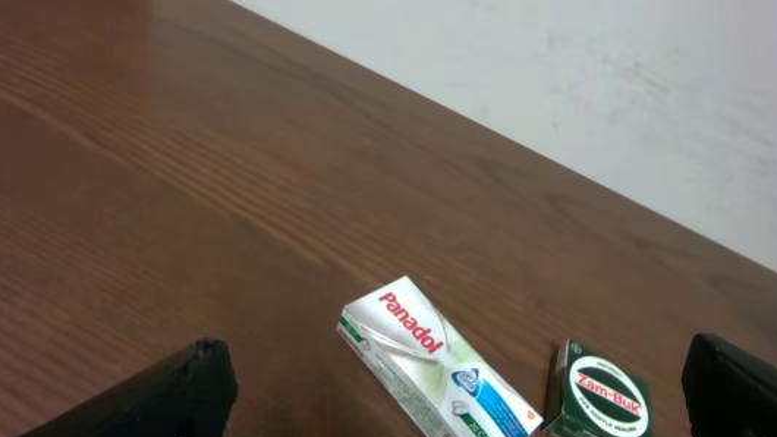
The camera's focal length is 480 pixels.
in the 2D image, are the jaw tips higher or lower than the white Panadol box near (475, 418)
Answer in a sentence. The jaw tips are higher in the 2D image.
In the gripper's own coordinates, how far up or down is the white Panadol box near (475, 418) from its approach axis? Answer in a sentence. Move 140 mm down.
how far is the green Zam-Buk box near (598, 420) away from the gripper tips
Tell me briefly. Estimated at 229 mm.
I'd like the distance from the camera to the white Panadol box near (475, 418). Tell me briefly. Somewhere near 245 mm.
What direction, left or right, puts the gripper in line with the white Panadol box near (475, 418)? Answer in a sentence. Pretty sure it's right.
